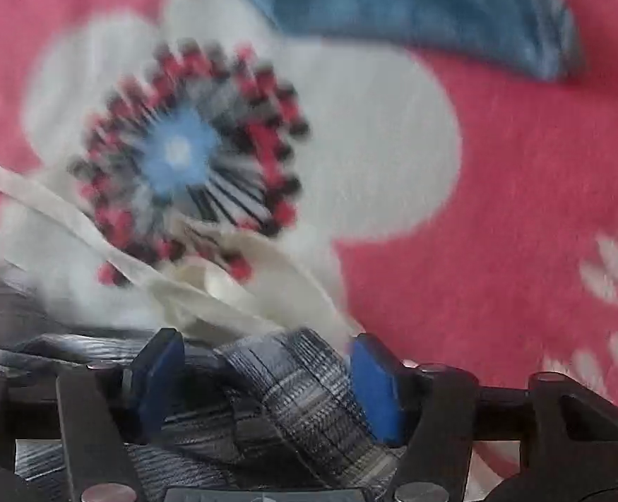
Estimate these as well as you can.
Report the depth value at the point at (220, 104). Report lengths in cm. Maybe 25.3 cm.
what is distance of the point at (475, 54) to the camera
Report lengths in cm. Roughly 23.1 cm from the viewpoint.
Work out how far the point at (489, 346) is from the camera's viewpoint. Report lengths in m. About 0.202 m.
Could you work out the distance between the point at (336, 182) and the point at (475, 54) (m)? It comes to 0.093 m.
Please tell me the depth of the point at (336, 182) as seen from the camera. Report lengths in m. It's about 0.231 m away.
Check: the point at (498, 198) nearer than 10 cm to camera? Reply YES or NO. NO
